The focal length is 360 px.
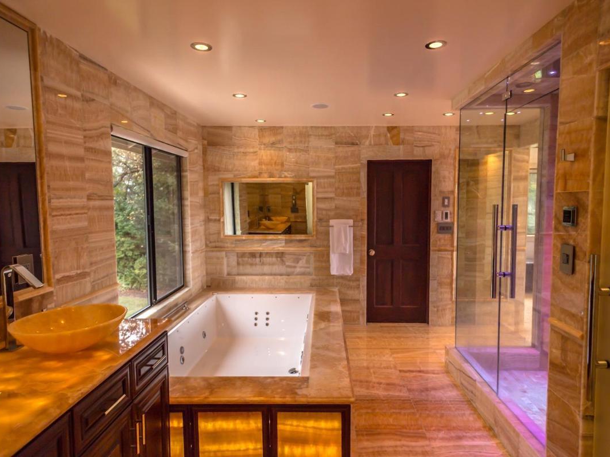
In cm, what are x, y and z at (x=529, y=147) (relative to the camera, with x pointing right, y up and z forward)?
(186, 67, 293)

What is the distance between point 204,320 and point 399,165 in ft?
9.45

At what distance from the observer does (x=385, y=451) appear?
7.51 feet

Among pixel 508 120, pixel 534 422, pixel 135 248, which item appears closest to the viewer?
pixel 534 422

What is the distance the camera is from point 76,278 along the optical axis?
7.08 ft

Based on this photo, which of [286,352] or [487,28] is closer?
[487,28]

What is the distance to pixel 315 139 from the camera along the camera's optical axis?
4.40 m

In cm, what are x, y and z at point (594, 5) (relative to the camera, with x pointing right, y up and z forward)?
(124, 96, 151)

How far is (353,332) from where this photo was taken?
4272mm

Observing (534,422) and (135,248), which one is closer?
(534,422)

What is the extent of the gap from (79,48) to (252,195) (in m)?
2.51

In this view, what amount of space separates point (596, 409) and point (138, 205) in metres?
3.37

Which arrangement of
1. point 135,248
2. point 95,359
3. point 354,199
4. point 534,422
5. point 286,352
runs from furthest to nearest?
point 354,199
point 286,352
point 135,248
point 534,422
point 95,359

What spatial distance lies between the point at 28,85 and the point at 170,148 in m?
1.68

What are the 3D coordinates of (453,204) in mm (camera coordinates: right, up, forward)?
(1820, 297, 4365)

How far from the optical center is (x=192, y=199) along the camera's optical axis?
13.6ft

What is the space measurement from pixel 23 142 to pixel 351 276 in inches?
136

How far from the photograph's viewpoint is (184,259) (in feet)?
13.3

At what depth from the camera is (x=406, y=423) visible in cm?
257

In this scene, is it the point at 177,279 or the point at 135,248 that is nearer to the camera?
the point at 135,248

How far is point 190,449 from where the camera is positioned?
2.05 meters

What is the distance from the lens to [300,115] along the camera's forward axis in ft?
12.7

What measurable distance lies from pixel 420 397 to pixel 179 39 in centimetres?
303
